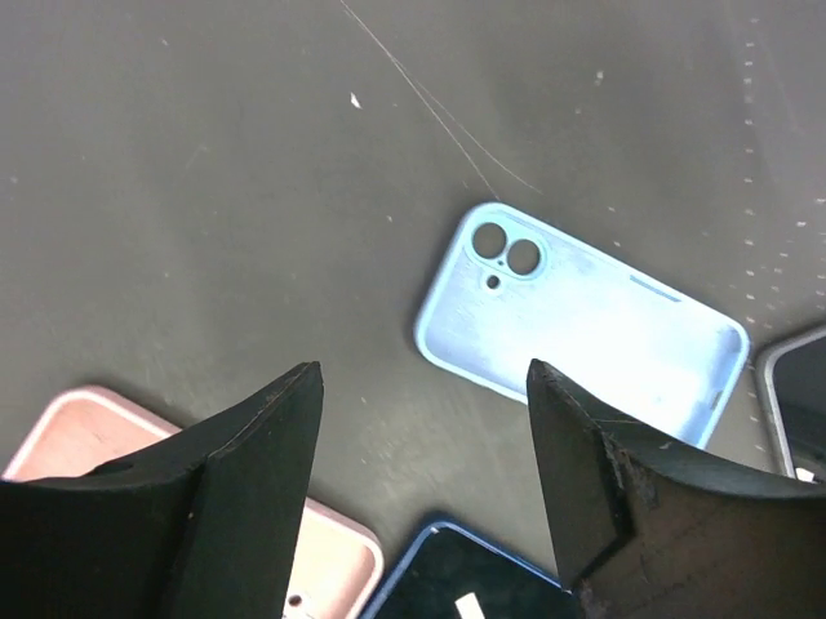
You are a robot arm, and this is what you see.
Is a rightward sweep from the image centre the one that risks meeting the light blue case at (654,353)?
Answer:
yes
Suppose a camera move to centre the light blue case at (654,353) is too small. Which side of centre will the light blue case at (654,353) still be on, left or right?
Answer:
right
